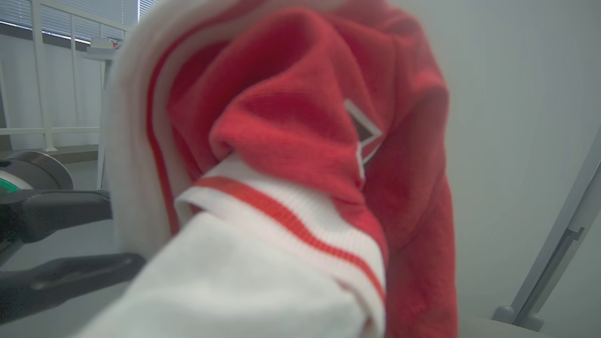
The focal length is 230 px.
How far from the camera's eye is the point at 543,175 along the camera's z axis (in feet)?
1.665

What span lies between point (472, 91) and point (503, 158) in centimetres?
17.7

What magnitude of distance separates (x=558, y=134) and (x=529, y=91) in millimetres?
114

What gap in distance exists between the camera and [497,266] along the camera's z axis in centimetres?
57.2

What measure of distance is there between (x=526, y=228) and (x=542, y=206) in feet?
0.205

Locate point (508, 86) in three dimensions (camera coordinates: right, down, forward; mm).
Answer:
(477, -185, 508)

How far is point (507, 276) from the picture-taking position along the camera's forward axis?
0.568 meters

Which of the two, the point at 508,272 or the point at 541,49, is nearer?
the point at 541,49

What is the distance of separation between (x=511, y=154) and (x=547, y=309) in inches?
15.96

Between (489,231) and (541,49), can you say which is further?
(489,231)

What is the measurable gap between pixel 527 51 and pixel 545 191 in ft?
1.046

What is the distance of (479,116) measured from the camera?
539 millimetres

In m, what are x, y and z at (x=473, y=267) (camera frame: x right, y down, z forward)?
(0.461, 0.263, 0.595)

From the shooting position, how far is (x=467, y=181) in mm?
569

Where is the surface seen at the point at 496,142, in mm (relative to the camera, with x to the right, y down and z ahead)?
(466, -60, 534)

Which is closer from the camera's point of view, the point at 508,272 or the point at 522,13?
the point at 522,13

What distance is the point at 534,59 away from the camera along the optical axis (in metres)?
0.481

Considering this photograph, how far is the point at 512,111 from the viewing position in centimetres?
51.3

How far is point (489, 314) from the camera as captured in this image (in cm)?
59.1

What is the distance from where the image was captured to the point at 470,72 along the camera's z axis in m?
0.530

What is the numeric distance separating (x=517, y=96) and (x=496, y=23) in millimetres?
170
